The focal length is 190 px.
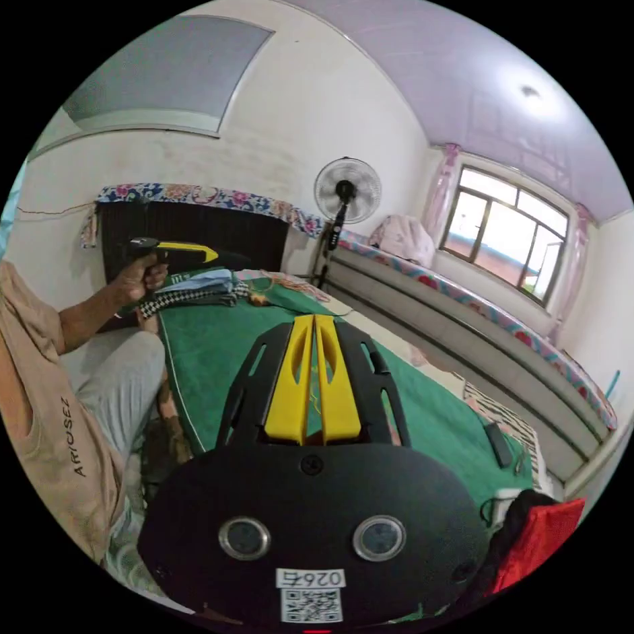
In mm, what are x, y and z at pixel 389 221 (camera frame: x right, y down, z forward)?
(1030, -1373, 2400)

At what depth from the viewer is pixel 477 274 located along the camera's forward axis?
2.432 meters

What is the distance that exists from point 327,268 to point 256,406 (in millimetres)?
1657

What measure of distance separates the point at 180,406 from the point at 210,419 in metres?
0.091

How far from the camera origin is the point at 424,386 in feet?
2.083

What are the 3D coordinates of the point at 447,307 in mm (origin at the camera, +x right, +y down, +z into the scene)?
(961, -77, 1205)

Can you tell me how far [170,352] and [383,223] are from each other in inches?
110.99

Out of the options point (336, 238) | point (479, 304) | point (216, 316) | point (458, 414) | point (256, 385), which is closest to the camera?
point (256, 385)

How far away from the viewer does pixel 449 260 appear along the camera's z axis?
2714 mm

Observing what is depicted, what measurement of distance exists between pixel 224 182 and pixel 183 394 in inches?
53.96

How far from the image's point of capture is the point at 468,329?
43.57 inches

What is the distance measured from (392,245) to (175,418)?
2616 mm

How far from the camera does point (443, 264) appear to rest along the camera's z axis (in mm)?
2781

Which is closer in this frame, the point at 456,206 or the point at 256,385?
the point at 256,385

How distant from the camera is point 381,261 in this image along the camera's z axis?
153.0 centimetres

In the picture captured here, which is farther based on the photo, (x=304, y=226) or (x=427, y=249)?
(x=427, y=249)

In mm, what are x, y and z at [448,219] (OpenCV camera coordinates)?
(2368, -1781, 2669)

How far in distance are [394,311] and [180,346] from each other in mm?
1491

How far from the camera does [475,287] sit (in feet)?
8.096

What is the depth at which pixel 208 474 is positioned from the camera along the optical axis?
0.126ft

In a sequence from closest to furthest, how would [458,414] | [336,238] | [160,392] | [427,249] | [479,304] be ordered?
[160,392] < [458,414] < [479,304] < [336,238] < [427,249]

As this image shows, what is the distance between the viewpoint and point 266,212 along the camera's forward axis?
128.7 cm

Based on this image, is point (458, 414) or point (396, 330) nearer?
point (458, 414)
